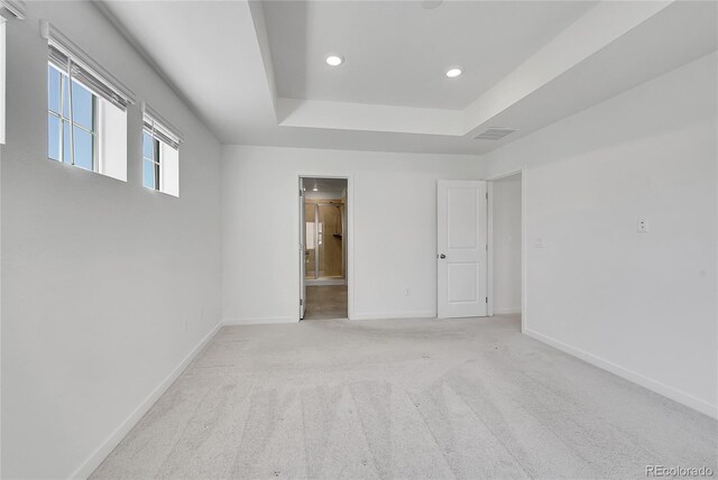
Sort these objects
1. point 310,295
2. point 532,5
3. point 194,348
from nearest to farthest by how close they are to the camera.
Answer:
1. point 532,5
2. point 194,348
3. point 310,295

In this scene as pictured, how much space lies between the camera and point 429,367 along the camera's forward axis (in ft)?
8.87

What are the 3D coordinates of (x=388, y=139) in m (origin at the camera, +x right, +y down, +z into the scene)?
(0.37, -1.24, 3.73)

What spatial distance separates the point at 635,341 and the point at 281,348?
3167 mm

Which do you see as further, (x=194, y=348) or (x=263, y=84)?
(x=194, y=348)

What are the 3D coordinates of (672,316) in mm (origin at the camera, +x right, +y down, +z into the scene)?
(2294, 562, 2207)

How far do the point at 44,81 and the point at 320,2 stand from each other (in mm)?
1509

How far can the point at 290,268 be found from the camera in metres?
4.14

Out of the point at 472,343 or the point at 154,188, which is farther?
the point at 472,343

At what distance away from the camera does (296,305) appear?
4156 millimetres

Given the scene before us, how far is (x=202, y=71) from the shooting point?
7.14ft

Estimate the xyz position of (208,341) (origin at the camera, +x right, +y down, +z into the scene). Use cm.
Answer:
(-167, 112, 334)

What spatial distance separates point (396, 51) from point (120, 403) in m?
3.07

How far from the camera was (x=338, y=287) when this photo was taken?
741 cm

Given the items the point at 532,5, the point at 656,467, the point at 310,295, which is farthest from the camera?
the point at 310,295

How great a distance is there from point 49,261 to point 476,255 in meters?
4.33

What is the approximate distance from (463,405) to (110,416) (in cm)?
214

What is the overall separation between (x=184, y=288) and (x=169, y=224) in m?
0.63

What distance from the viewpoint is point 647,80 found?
7.67 ft

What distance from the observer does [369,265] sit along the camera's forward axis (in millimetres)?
4301

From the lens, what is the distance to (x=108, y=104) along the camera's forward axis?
1808mm

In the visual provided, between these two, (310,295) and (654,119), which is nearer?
(654,119)

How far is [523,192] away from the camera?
3707 millimetres
